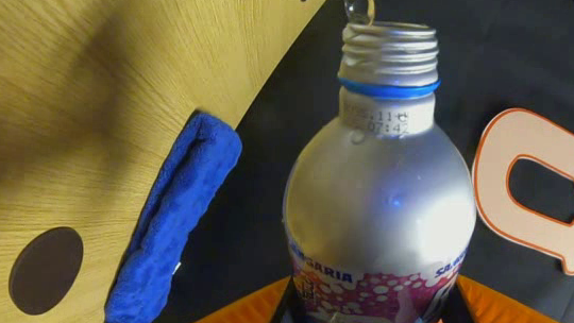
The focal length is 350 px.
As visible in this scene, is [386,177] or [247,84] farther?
[247,84]

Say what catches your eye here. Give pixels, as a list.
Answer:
- water bottle (380, 204)

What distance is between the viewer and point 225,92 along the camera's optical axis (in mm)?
402

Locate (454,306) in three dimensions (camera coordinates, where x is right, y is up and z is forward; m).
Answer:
(0.061, -0.067, 0.112)

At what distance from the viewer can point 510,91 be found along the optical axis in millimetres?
513

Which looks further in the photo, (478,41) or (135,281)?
(478,41)

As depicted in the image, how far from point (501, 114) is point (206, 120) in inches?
19.09

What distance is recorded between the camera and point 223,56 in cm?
33.6

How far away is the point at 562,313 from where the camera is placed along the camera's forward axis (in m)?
0.410

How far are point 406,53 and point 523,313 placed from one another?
10.7cm

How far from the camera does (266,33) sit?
412 millimetres

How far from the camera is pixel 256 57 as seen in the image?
43.1 centimetres

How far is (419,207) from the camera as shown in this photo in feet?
0.271

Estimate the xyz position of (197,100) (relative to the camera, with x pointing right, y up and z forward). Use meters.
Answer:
(-0.093, 0.067, 0.335)

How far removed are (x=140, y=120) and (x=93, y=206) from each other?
86 mm

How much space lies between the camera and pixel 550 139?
1.598 ft

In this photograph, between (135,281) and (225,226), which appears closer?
(135,281)

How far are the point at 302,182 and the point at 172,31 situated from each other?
0.637 ft
